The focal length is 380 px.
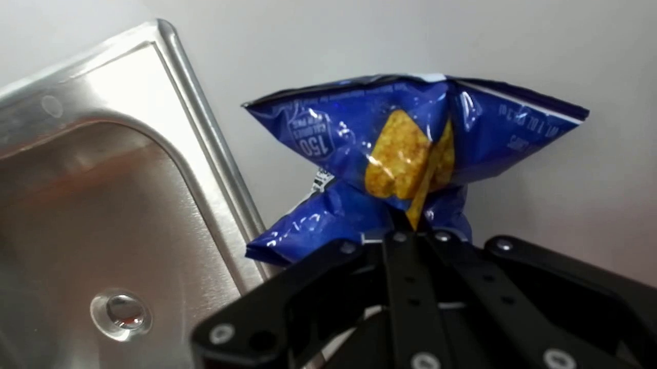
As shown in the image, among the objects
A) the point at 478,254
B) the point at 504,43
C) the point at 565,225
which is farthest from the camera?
the point at 565,225

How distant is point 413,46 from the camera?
0.21m

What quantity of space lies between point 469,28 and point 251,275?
19.7 centimetres

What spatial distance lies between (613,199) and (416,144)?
0.574 ft

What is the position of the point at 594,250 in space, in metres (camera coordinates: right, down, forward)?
(0.168, 0.041, 0.241)

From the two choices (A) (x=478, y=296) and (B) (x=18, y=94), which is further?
(B) (x=18, y=94)

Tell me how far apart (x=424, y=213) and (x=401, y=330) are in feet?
0.24

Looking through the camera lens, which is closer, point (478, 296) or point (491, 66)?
point (478, 296)

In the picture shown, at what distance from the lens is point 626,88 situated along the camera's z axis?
20.8 cm

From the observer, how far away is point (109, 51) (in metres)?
0.21

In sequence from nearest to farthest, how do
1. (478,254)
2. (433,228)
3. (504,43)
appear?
(478,254) < (433,228) < (504,43)

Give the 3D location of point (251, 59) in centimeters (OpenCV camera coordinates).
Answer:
(-4.6, -7.3, 21.8)

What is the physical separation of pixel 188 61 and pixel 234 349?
0.18 metres

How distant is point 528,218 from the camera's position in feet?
0.78

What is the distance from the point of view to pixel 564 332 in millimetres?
77

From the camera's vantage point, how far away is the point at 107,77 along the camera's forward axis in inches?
8.44

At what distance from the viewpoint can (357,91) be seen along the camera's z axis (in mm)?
139

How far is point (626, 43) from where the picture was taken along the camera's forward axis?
0.660 feet

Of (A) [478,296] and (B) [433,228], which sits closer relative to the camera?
(A) [478,296]

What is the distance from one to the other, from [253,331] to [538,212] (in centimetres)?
21.1

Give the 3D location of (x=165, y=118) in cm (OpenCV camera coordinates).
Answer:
(-9.6, -3.9, 21.9)

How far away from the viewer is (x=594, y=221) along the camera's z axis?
0.771 ft

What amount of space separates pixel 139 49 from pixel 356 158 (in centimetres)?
15.1
